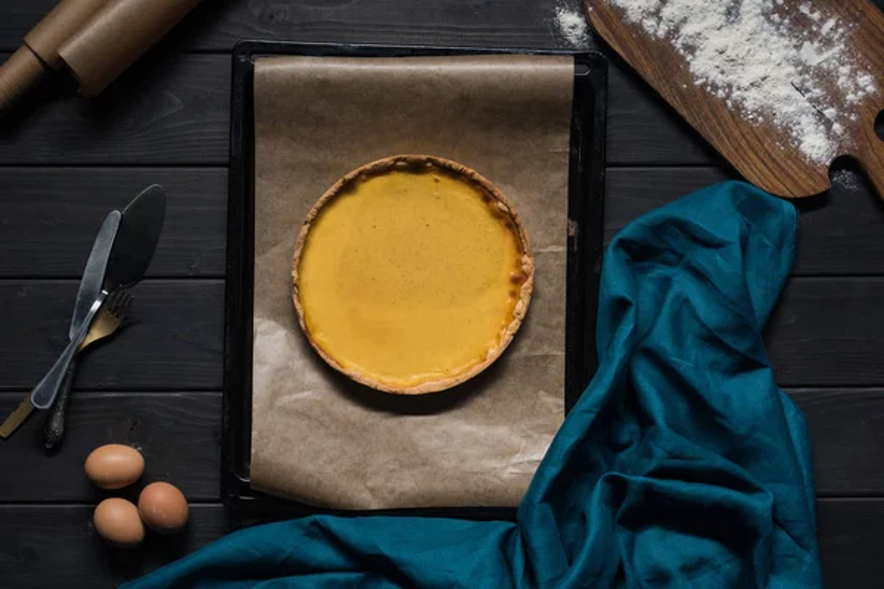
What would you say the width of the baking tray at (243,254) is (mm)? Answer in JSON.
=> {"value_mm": 426}
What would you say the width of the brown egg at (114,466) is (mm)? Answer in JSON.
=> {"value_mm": 42}
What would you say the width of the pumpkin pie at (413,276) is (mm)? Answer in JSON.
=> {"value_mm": 234}
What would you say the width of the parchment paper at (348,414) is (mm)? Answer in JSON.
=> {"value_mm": 301}
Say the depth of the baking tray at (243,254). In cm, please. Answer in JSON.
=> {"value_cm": 145.5}
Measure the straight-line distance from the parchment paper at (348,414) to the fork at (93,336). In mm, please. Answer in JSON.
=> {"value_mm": 258}
